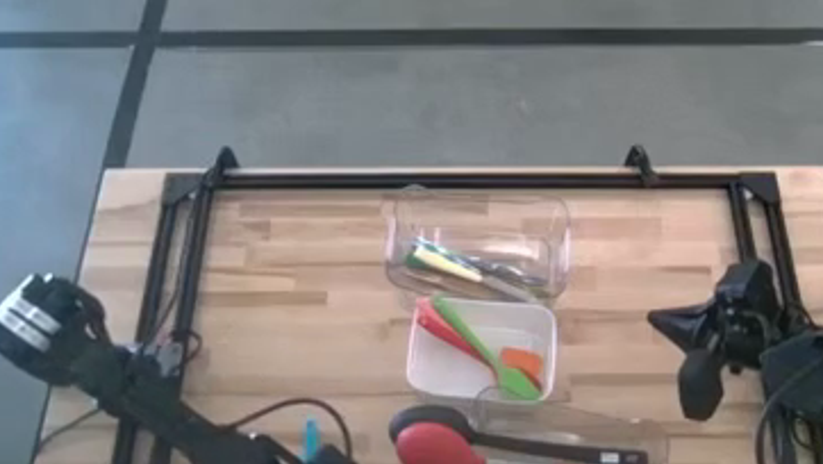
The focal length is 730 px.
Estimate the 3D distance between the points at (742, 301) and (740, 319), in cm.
1.6
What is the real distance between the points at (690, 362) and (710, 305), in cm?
8.4
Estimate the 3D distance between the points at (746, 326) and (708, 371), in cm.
5.4
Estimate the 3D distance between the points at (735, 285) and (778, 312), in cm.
6.2
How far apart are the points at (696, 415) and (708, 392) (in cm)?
3.2
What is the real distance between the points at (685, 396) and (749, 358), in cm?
7.4
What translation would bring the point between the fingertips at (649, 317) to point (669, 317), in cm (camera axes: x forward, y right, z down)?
-2.3, 1.5, -0.1
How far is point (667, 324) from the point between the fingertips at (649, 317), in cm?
3.1
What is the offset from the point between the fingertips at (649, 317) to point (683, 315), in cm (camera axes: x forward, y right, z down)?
-2.6, 2.8, -0.4
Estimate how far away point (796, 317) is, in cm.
67.6
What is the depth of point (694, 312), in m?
0.738
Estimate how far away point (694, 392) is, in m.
0.659
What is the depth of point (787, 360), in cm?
59.1
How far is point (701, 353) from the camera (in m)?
0.670
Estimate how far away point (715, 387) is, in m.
0.669
